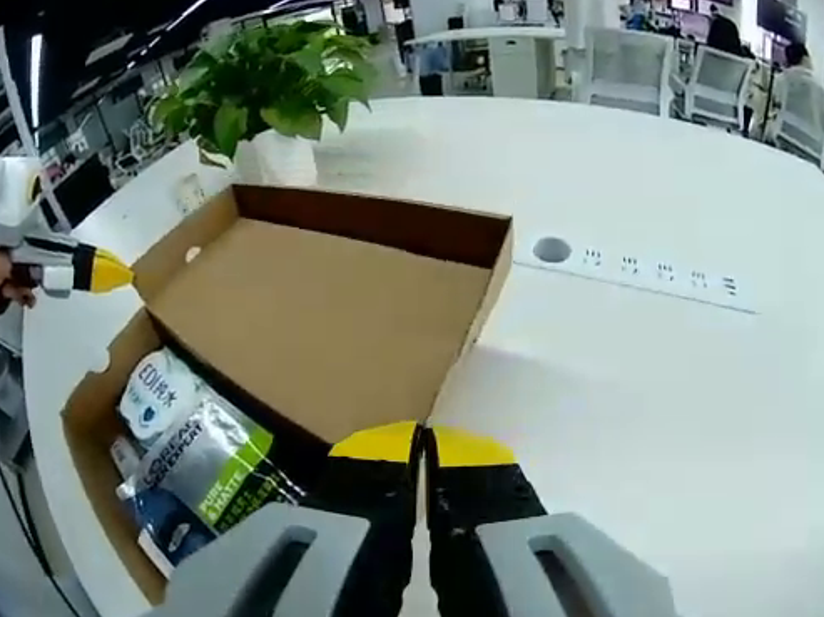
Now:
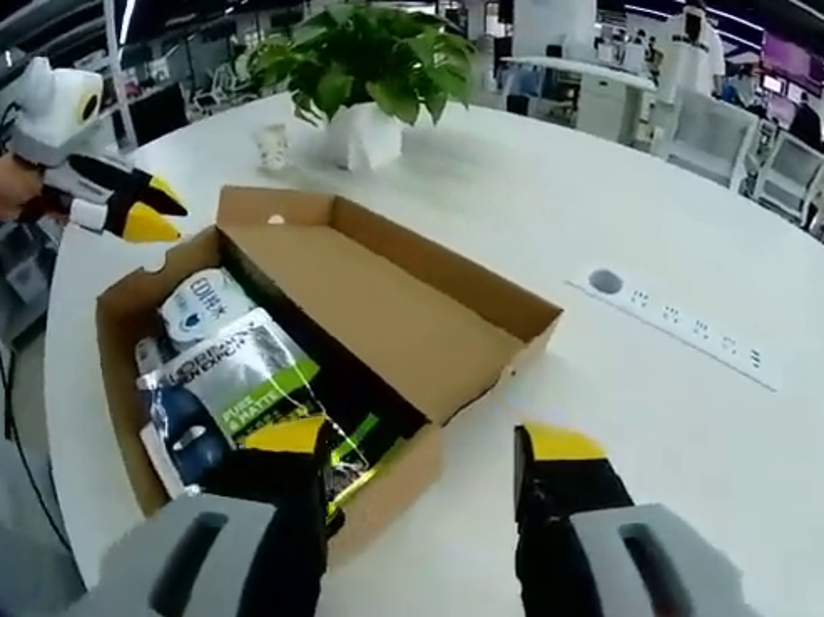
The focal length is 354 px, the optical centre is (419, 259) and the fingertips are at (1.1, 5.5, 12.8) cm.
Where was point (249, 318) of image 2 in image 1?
[198, 399]
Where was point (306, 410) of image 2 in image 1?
[274, 482]
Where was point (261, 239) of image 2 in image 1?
[185, 295]
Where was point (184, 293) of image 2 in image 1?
[136, 385]
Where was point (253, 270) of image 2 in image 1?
[186, 346]
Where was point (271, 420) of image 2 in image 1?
[244, 501]
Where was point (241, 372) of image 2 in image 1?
[205, 457]
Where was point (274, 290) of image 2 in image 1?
[208, 365]
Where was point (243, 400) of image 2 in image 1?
[214, 487]
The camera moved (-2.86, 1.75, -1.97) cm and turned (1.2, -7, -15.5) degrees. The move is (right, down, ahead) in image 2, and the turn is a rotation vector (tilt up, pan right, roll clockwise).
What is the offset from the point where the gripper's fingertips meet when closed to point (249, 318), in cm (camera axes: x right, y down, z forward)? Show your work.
Same point in image 1: (198, 399)
Lens distortion: too large to triangulate
Depth ≈ 24.2 cm
Right of the camera ≈ -12.8 cm
Down from the camera ≈ 4.5 cm
Offset = (right, down, depth) − fingertips = (-12.8, 4.5, 24.2) − (1.1, 5.5, 12.8) = (-13.9, -1.0, 11.4) cm
Between the fingers? no
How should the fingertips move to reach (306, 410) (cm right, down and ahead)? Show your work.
Same point in image 1: (274, 482)
Lens distortion: too large to triangulate
Depth ≈ 18.6 cm
Right of the camera ≈ -6.6 cm
Down from the camera ≈ 8.8 cm
Offset = (right, down, depth) − fingertips = (-6.6, 8.8, 18.6) − (1.1, 5.5, 12.8) = (-7.7, 3.3, 5.8) cm
Between the fingers? no
